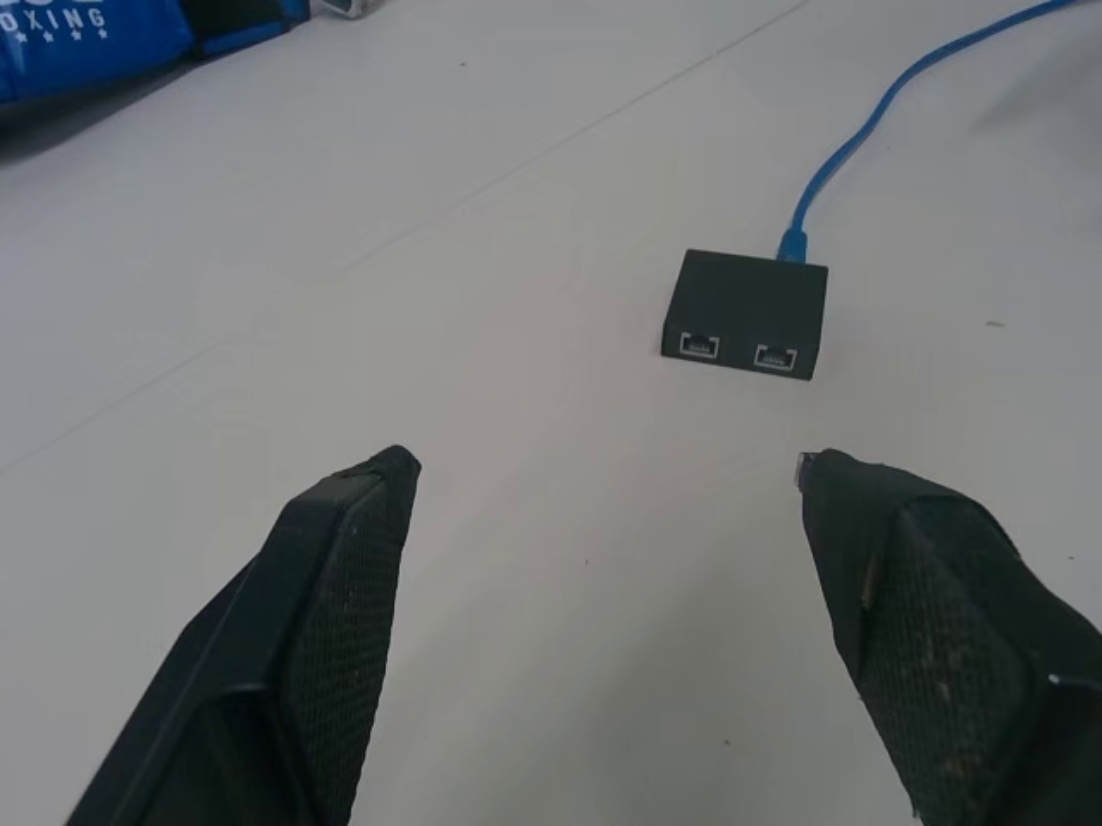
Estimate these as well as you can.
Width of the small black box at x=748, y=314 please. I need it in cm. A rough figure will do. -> 5 cm
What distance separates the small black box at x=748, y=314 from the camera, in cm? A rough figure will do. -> 23 cm or so.
